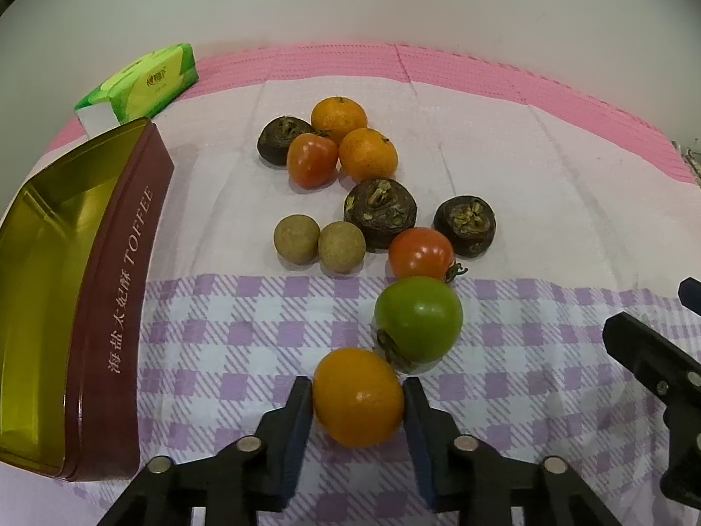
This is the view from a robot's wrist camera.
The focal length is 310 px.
what is distance between the green tomato at [418, 317] and the smooth orange fruit at [358, 397]
Tell me briefly.
Estimated: 38mm.
Test: the smooth orange fruit width greater than 20mm?
yes
From the camera, how far is the open maroon toffee tin? Answer in a sentence.
The depth is 131mm.
Pick the farther one: the green tissue pack or the smooth orange fruit. Tell me briefly.
Farther: the green tissue pack
